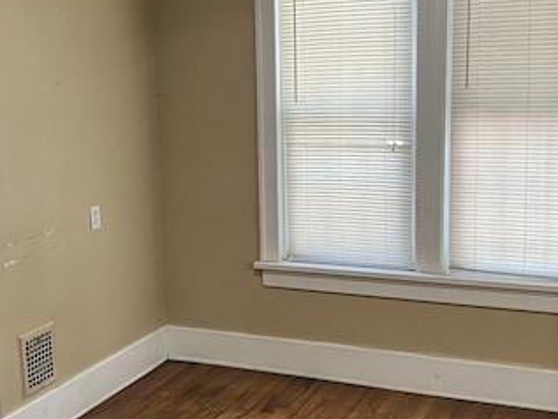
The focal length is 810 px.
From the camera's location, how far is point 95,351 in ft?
12.8

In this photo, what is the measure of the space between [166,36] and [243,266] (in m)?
1.27

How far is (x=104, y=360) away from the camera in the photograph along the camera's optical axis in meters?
3.97

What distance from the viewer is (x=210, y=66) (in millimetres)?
4139

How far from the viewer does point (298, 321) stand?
13.8 ft

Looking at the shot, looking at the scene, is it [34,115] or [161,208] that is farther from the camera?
[161,208]

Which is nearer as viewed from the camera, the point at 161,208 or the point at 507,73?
the point at 507,73

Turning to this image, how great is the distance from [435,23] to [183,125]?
1406mm

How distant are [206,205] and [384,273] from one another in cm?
101

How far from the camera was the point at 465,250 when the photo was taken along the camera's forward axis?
3831mm

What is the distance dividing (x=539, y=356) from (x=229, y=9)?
222 centimetres

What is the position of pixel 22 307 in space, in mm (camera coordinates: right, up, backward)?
(-1089, -413, -3425)

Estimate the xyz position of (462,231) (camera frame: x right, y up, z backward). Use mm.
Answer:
(857, -103, -3816)

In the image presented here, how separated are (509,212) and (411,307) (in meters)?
0.66

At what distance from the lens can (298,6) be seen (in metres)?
3.93

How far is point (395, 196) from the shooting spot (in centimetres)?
390

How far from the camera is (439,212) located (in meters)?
3.80

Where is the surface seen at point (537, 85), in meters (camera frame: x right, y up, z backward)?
(1.12, 0.54, -3.54)

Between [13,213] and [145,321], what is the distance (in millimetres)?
1188

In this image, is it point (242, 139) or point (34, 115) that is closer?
point (34, 115)

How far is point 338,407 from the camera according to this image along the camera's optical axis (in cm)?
383
